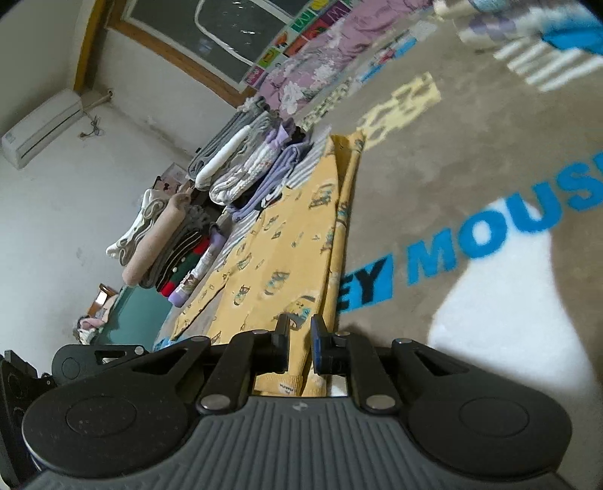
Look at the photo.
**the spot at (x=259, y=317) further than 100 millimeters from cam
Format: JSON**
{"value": true}

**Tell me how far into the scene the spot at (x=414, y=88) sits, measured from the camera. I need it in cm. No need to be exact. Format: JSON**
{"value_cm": 30}

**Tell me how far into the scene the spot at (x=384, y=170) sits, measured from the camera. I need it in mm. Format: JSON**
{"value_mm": 243}

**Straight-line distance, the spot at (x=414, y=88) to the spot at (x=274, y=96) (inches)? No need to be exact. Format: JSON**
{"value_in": 55}

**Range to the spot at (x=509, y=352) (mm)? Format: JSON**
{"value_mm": 80}

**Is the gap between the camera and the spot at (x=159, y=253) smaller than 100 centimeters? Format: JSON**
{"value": true}

